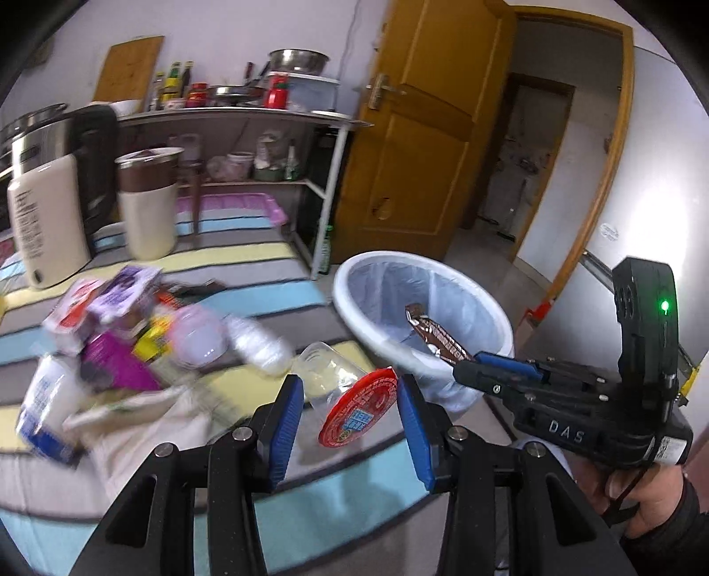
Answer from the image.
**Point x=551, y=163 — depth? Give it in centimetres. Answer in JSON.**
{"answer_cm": 163.9}

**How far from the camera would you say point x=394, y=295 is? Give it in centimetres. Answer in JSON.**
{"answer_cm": 45.7}

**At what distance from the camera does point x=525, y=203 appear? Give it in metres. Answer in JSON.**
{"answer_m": 2.957}

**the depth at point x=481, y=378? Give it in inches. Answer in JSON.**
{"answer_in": 6.3}

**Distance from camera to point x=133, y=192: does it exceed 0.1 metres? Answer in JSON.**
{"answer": true}

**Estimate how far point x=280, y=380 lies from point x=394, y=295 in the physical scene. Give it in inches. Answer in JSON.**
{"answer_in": 11.7}

